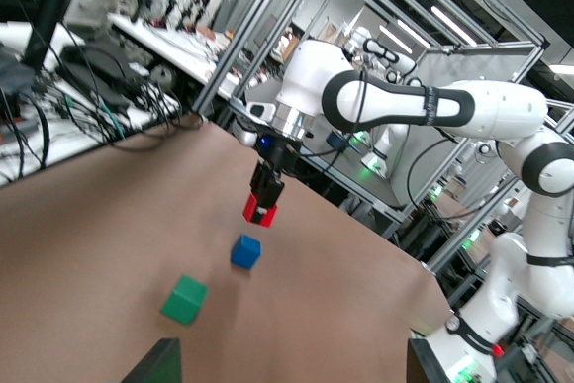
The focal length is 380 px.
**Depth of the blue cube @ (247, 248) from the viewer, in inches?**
~32.5 in

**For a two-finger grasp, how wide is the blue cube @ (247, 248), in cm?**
~5.8 cm

